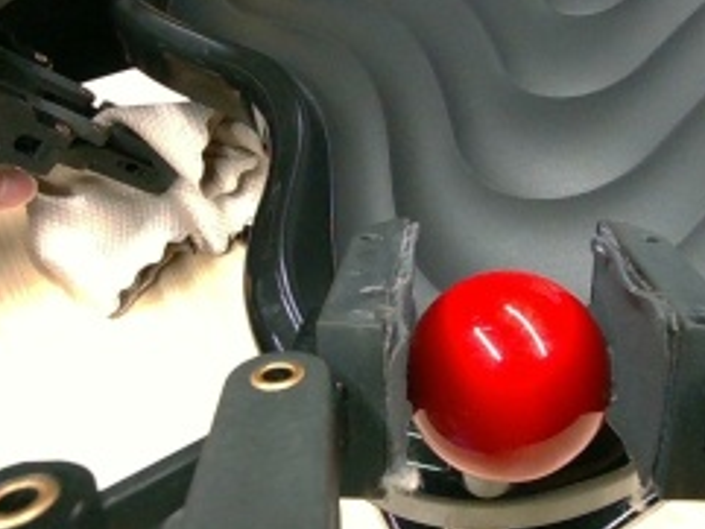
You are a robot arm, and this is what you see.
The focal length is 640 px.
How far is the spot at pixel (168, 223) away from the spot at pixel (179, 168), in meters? 0.027 meters.
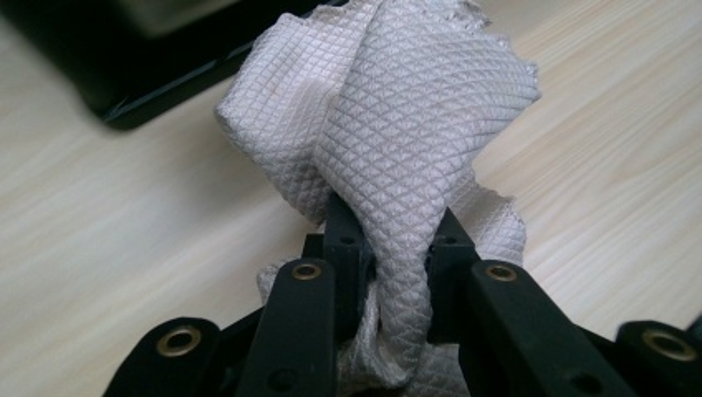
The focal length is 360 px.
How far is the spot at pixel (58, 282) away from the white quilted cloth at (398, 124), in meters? 0.153 meters.
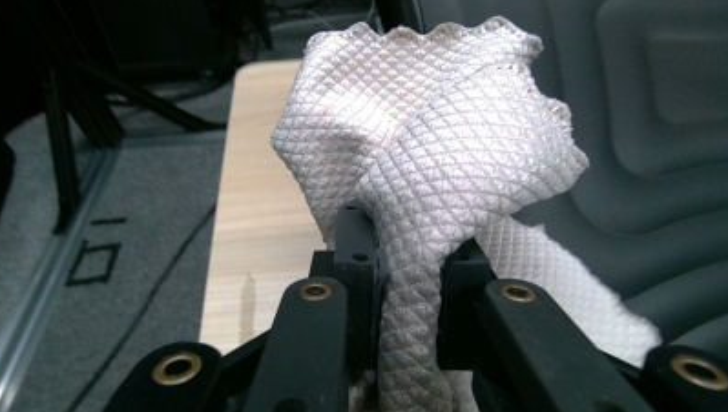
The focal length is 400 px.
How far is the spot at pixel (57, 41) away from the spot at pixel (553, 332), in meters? 1.358 meters.
